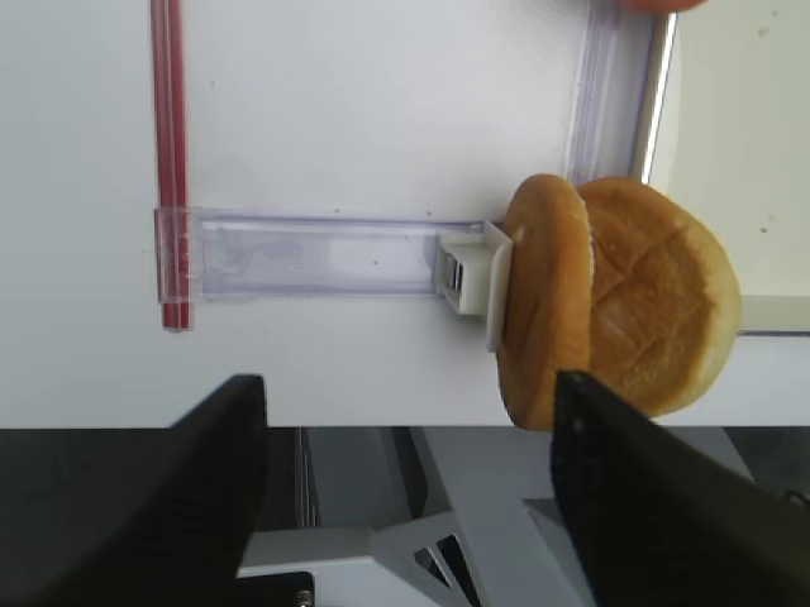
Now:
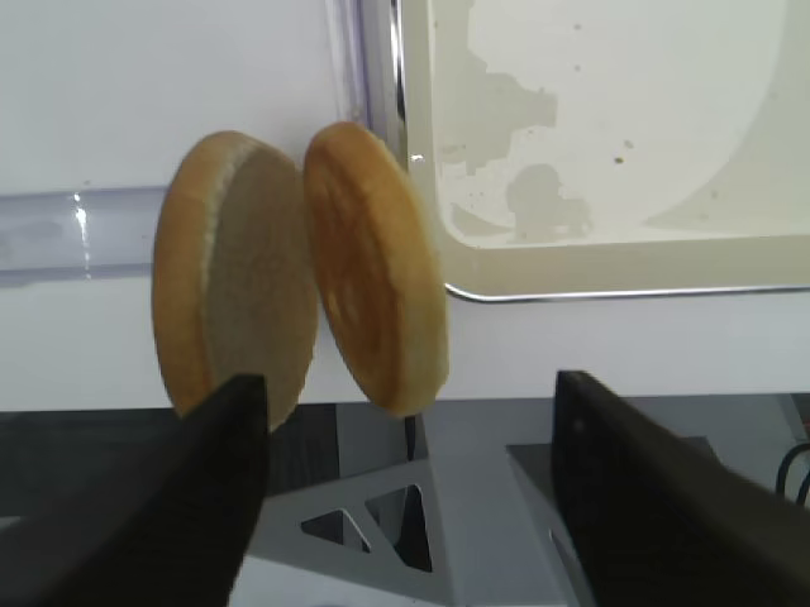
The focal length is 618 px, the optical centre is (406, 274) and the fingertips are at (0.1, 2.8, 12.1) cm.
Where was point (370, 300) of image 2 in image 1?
[655, 314]
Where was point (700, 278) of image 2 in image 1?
out of view
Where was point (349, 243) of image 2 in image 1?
[635, 269]
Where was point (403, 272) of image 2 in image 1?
[719, 288]
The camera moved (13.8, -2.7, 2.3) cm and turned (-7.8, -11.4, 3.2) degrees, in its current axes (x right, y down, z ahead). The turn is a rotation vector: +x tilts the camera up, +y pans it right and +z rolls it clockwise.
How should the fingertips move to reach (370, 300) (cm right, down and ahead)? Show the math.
Same point in image 1: (655, 314)
Lens distortion: small
Without the rotation = (655, 314) rotated by (7.8, 11.4, -3.2) degrees = (813, 210)
Disparity in x = 813 − 370 = 443 px
Pixels from centre = 813 − 406 = 407 px
Depth = (focal length × move right − pixels from centre × move ahead) / disparity = (618 × 13.8 − 407 × 2.3) / 443 = (8528.4 − 936.1) / 443 = 7592.3 / 443 = 17.1 cm
Right of the camera = (x − centre x) × depth / focal length = (370 − 406) × 17.1 / 618 = -1.0 cm
Down from the camera = (y − centre y) × depth / focal length = (300 − 274) × 17.1 / 618 = 0.7 cm
Offset = (right, down, depth) − fingertips = (-1.0, 0.7, 17.1) − (0.1, 2.8, 12.1) = (-1.1, -2.1, 5.0) cm
Between the fingers? no
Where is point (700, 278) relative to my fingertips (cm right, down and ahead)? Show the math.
Same point in image 1: out of view, so can't triangulate
Estimated depth ≈ 21.4 cm
Right of the camera = (x − centre x) × depth / focal length = (700 − 406) × 21.4 / 618 = 10.2 cm
Down from the camera = (y − centre y) × depth / focal length = (278 − 274) × 21.4 / 618 = 0.1 cm
Offset = (right, down, depth) − fingertips = (10.2, 0.1, 21.4) − (0.1, 2.8, 12.1) = (10.1, -2.7, 9.3) cm
Between the fingers? no
